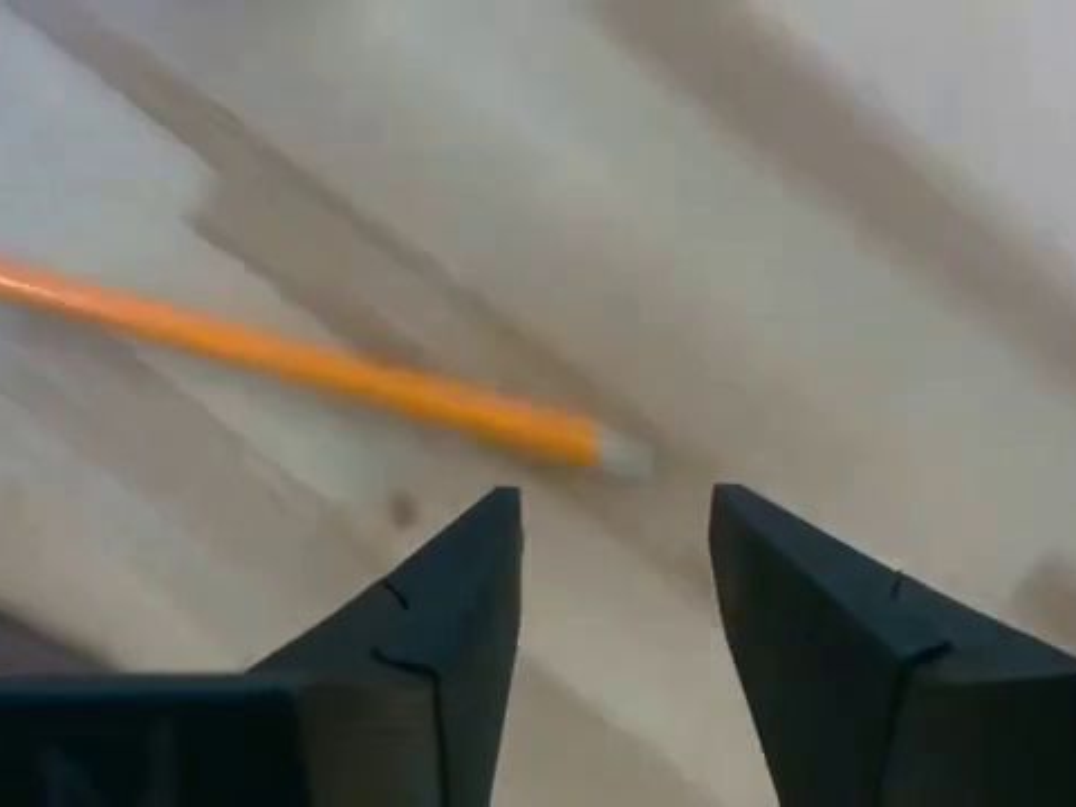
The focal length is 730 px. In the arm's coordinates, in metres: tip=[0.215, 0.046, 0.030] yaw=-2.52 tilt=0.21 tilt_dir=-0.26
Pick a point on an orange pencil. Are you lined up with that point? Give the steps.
Orange pencil: pixel (234, 348)
Where the gripper would land: (642, 457)
Offset right in the picture ~ -0.084 m
Offset up in the picture ~ 0.021 m
Picture right, in the arm's axes = (cos(yaw), sin(yaw)) = (cos(-2.52), sin(-2.52)) = (-0.813, -0.582)
Picture up, in the arm's axes = (-sin(yaw), cos(yaw)) = (0.582, -0.813)
Move = offset right * picture right + offset up * picture up = -0.084 * (-0.813, -0.582) + 0.021 * (0.582, -0.813) = (0.081, 0.032) m
New position = tip + move = (0.215, 0.046) + (0.081, 0.032) = (0.296, 0.078) m
Distance to move = sqrt(0.081**2 + 0.032**2) = 0.087 m
Lined up (within 0.02 m)? 0.087 >= 0.02, so no
